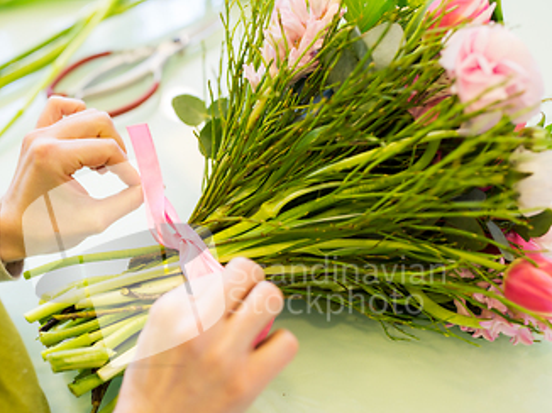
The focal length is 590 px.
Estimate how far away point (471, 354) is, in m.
0.327
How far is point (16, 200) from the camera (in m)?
0.326
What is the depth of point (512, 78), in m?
0.220
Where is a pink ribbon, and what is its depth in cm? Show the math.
Position in the image: (170, 217)
Edge pixels: (127, 129), (256, 344)
Size in the image = √((256 − 127)² + (344 − 129)²) = 251 px
Physical size ≈ 13.0 cm
Distance from the camera = focal length × physical size ÷ size in the image = 590 × 13.0 ÷ 251 = 30.6 cm
